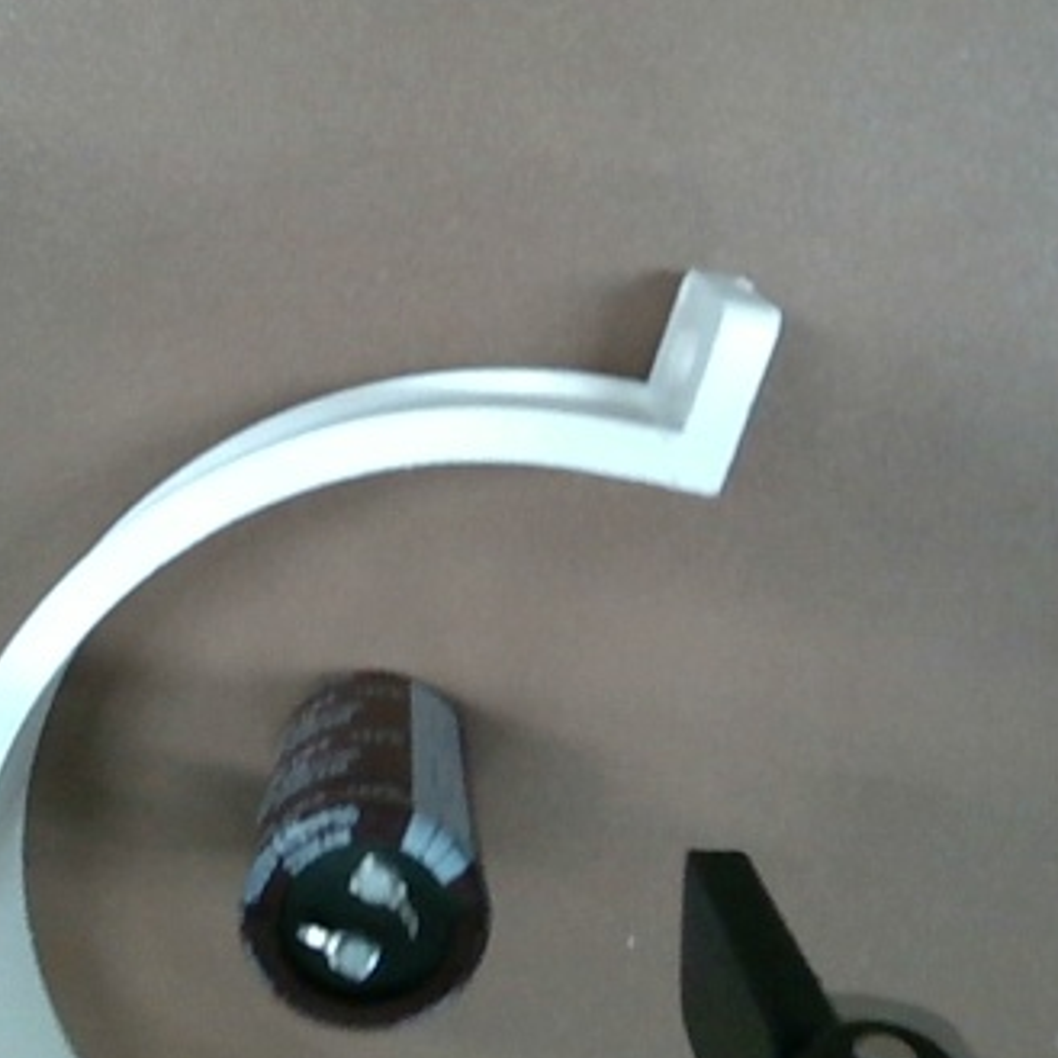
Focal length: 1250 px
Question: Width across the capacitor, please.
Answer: About 2.5 cm.

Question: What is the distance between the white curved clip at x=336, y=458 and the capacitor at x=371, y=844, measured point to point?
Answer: About 4.6 cm.

